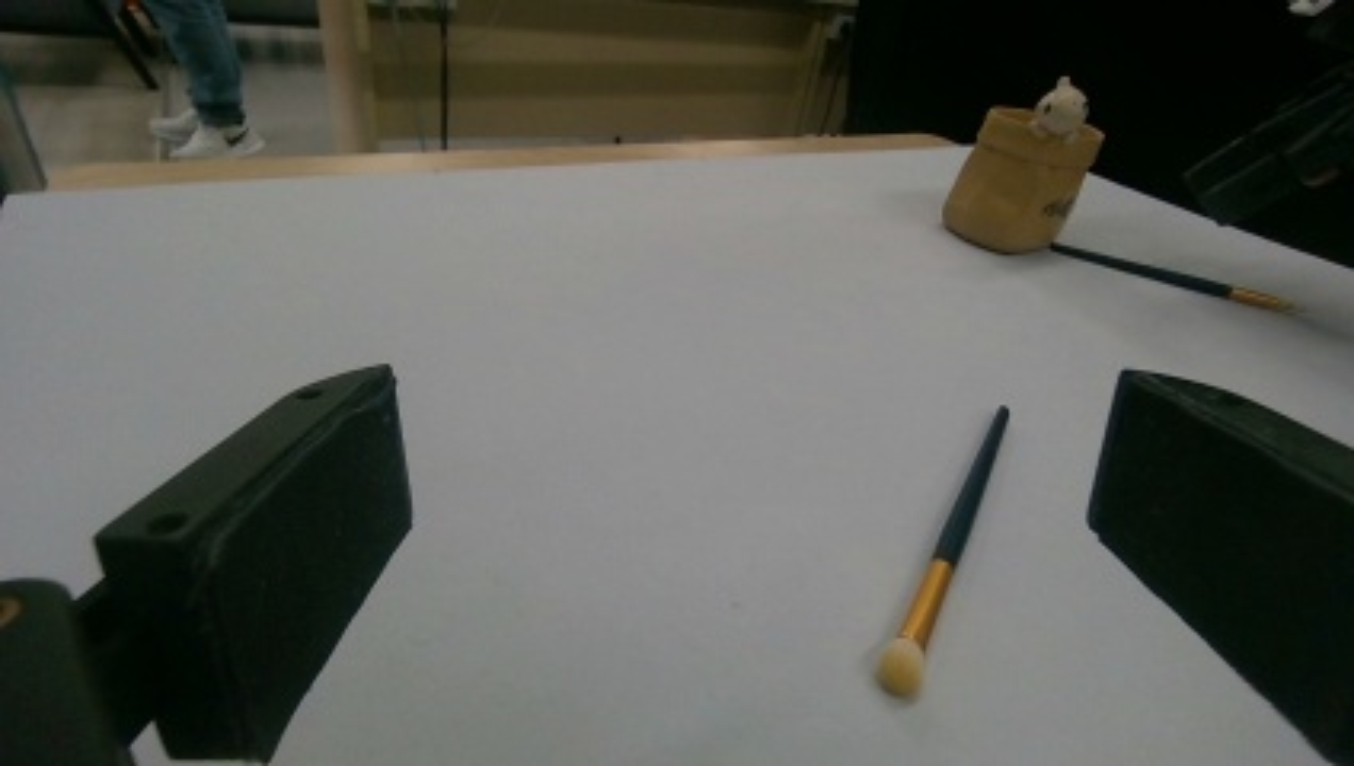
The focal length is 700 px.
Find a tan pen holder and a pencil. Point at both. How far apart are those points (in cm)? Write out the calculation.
Tan pen holder: pixel (1017, 183), depth ≈ 43.0 cm
Pencil: pixel (1247, 295), depth ≈ 43.8 cm
Offset in the image plane ≈ 16.6 cm
Depth offset = 43.8 - 43.0 = 0.8 cm
Straight-line distance = sqrt(offset in the image plane^2 + depth offset^2) = sqrt(16.6^2 + 0.8^2) = 16.6 cm
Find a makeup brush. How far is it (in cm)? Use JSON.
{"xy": [905, 652], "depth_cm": 17.7}
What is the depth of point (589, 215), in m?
0.408
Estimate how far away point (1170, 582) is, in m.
0.082
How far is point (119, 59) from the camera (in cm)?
282.8
